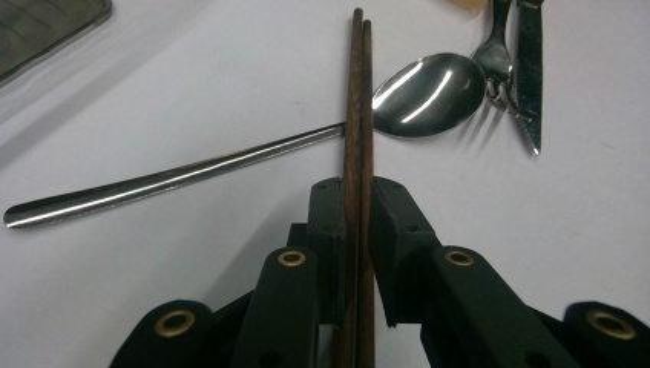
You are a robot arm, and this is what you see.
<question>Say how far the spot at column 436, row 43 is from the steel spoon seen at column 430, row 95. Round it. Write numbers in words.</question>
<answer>Six centimetres.</answer>
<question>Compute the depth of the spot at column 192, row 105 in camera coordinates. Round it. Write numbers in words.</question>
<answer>Fourteen centimetres.</answer>
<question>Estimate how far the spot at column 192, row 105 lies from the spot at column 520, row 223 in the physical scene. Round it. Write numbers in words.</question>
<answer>Fifteen centimetres.</answer>
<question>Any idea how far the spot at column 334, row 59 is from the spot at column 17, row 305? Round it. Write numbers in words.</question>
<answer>Fifteen centimetres.</answer>
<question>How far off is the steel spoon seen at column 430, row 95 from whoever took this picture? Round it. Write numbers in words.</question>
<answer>Fourteen centimetres.</answer>
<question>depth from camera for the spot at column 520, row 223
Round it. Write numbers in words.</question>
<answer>Fourteen centimetres.</answer>
